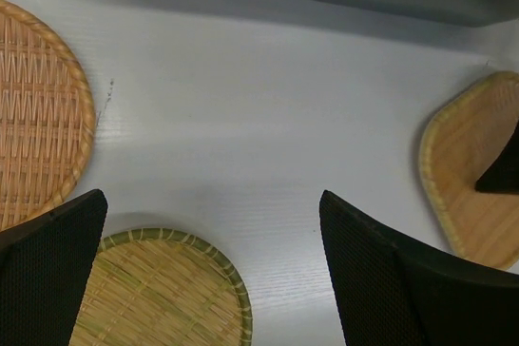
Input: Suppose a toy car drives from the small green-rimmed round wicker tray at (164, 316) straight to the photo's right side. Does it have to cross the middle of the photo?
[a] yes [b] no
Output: a
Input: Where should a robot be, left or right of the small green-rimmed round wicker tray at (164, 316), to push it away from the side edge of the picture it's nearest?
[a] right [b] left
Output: b
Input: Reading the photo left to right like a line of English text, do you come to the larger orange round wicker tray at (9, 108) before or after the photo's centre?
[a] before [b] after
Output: a
